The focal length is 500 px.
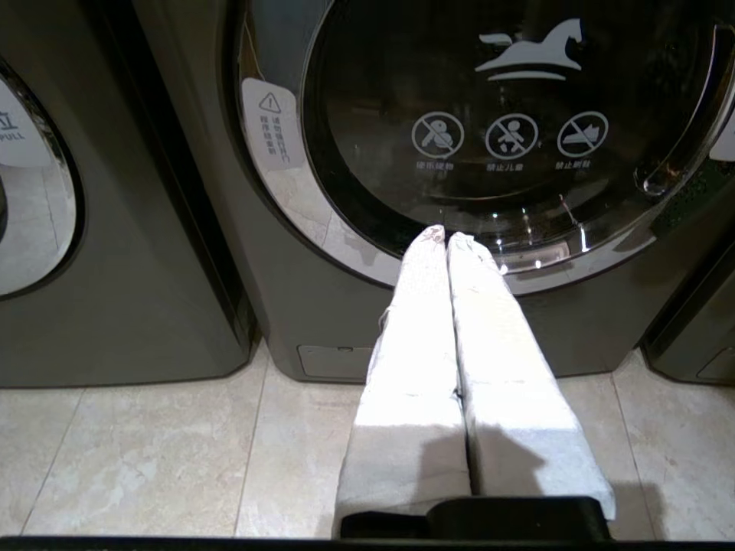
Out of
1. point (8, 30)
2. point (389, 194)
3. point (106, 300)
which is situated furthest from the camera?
point (106, 300)

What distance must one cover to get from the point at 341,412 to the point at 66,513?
1.504 ft

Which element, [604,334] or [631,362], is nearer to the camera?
[604,334]

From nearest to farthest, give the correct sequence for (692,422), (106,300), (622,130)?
(622,130), (106,300), (692,422)

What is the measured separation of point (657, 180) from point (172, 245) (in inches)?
22.94

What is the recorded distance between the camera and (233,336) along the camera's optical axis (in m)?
0.871

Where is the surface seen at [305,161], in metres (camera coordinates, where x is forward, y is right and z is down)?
(0.495, -0.061, -0.112)

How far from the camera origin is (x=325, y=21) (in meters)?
0.399

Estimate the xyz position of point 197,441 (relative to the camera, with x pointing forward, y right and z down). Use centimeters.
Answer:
(87.3, -29.2, 28.5)

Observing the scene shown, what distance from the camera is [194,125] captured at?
0.492m

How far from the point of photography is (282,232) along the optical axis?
0.592 meters

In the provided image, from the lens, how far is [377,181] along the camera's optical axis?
0.547 meters

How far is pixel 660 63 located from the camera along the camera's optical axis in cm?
42.5

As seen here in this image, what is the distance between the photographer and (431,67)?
438 millimetres

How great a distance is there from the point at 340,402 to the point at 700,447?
0.636 meters

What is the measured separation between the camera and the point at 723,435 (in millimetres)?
826

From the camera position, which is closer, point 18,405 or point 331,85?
point 331,85

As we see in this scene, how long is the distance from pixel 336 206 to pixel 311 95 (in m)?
0.125

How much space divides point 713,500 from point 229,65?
930 millimetres

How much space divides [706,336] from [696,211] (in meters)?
0.329

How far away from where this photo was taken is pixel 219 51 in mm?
423

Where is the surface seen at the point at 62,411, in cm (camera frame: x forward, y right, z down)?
(91.6, -54.3, 24.3)

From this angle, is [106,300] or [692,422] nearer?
[106,300]
